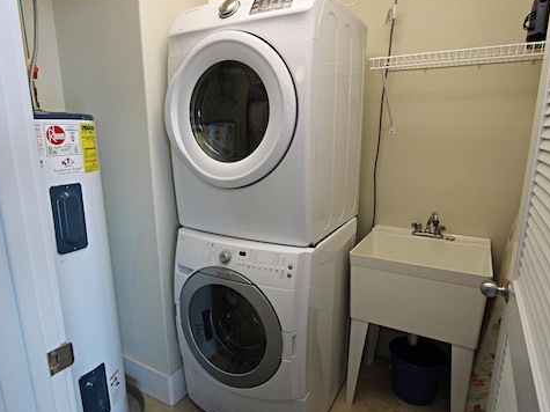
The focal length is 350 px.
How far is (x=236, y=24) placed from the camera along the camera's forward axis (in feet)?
3.98

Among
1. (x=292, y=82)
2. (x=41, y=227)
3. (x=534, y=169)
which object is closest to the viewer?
(x=41, y=227)

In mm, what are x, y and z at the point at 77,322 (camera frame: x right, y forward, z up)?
(-738, 1266, -433)

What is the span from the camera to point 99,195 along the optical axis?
1.32 m

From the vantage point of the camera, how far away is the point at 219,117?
140 centimetres

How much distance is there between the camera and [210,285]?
1431mm

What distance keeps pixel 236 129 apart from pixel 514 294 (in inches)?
40.2

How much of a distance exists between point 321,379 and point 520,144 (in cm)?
133

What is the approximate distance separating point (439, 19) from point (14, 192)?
70.7 inches

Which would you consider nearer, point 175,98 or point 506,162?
point 175,98

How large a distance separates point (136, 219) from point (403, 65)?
141 cm

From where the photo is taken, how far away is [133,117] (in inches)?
57.2

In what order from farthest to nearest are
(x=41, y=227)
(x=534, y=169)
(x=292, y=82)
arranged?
1. (x=292, y=82)
2. (x=534, y=169)
3. (x=41, y=227)

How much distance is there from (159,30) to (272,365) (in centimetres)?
137

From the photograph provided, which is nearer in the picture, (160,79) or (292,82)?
(292,82)

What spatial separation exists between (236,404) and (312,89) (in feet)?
4.20

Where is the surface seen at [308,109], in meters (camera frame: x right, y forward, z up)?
(0.10, 1.15, 0.31)

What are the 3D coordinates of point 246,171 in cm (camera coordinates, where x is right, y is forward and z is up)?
(-11, 127, 12)

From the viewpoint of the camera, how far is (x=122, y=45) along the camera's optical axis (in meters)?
1.41

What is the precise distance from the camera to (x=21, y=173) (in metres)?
0.52

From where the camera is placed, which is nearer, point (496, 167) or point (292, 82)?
point (292, 82)

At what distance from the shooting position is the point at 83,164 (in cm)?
124

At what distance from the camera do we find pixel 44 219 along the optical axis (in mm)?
557
